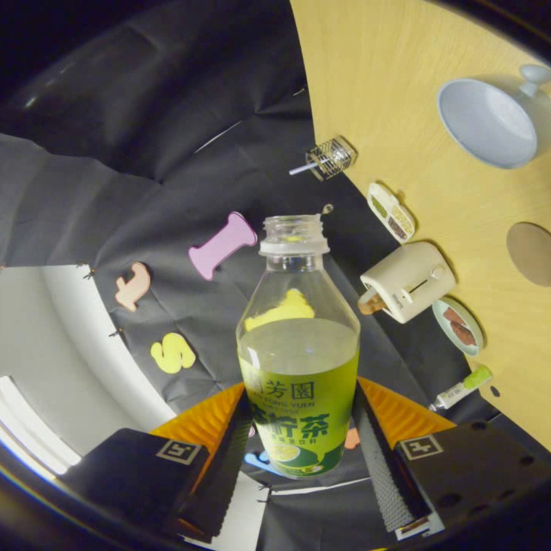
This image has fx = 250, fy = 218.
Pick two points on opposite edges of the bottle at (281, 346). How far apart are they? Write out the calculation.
Actual size: about 5.1 cm
Edges: (238, 346), (358, 346)
Size in pixels = 358 - 238 = 120 px
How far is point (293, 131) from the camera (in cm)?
76.5
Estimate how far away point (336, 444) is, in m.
0.107
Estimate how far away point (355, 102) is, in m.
0.344
